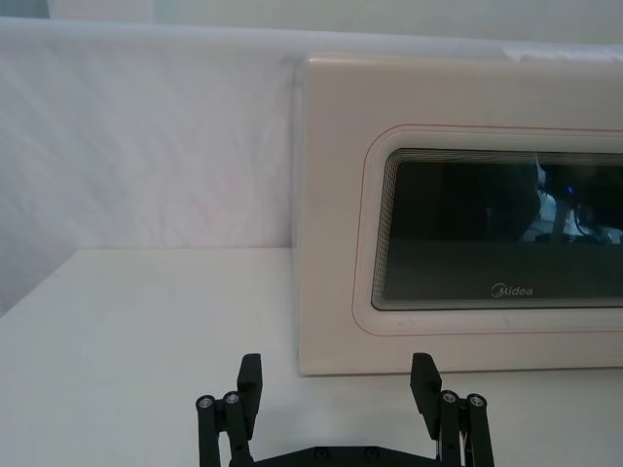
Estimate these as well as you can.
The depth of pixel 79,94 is 471 mm.
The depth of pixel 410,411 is 304 mm.
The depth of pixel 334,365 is 316 mm.
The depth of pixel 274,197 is 562 mm.
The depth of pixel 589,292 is 310 mm.
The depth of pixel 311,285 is 279 mm.
